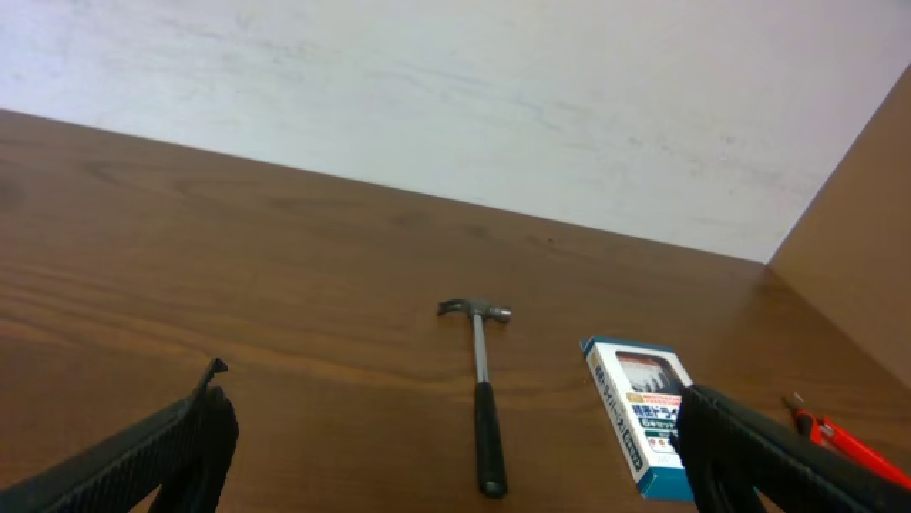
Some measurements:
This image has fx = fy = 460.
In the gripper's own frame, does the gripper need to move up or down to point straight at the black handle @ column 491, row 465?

down

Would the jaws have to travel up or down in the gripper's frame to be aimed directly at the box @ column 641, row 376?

down

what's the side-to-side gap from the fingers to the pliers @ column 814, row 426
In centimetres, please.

30.1 cm to the right

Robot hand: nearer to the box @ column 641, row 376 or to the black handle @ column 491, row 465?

the black handle

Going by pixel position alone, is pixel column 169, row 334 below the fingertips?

no

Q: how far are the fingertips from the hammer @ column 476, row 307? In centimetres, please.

around 31.8 cm

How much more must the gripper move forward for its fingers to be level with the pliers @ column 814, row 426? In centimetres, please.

around 21.7 cm

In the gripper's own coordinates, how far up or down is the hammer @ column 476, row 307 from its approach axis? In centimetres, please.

14.2 cm down

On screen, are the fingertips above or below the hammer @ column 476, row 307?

below

